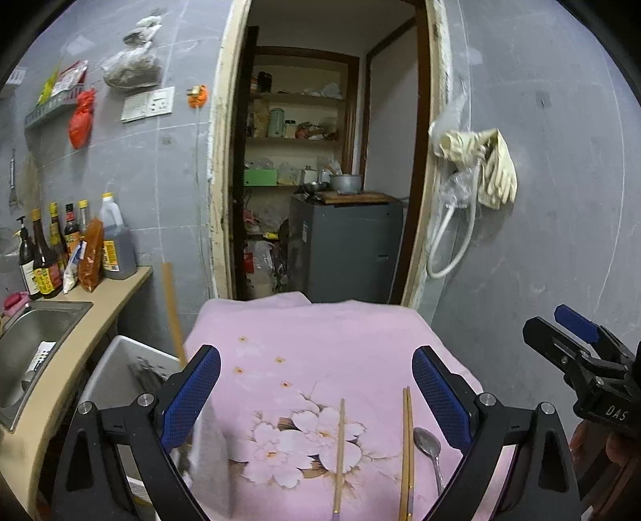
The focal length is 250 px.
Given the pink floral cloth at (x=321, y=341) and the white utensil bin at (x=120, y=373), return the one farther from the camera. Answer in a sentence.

Of the pink floral cloth at (x=321, y=341) and the white utensil bin at (x=120, y=373), the one with the larger depth is the pink floral cloth.

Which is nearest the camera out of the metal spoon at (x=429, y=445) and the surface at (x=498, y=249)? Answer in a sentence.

For the metal spoon at (x=429, y=445) versus the surface at (x=498, y=249), closer to the camera is the metal spoon at (x=429, y=445).

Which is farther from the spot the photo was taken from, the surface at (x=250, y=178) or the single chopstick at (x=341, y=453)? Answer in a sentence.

Of the surface at (x=250, y=178) and the single chopstick at (x=341, y=453), the one with the larger depth is the surface at (x=250, y=178).

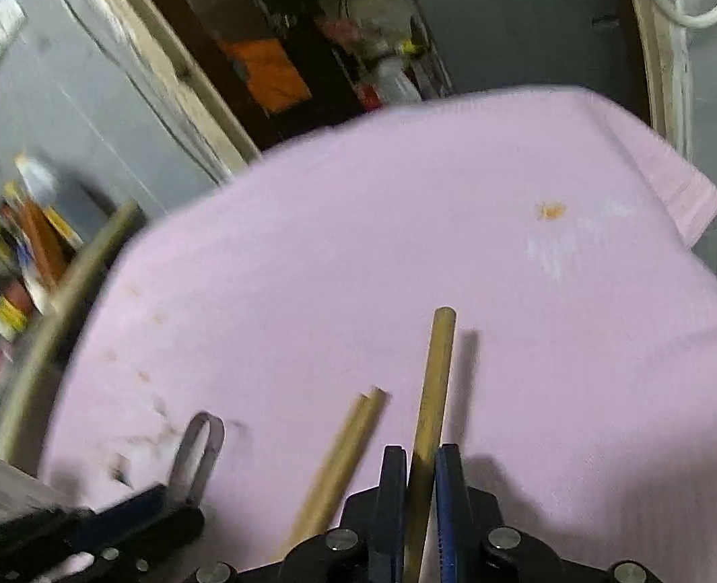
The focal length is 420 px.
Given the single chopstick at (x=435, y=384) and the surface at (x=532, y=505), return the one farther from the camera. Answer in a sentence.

Of the single chopstick at (x=435, y=384) and the surface at (x=532, y=505), the one with the larger depth is the single chopstick at (x=435, y=384).

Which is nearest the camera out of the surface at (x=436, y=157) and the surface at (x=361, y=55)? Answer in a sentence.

For the surface at (x=436, y=157) versus the surface at (x=361, y=55), closer to the camera is the surface at (x=436, y=157).

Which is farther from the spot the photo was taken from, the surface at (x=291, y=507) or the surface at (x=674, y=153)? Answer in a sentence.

Of the surface at (x=291, y=507) and the surface at (x=674, y=153), the one with the larger depth is the surface at (x=674, y=153).

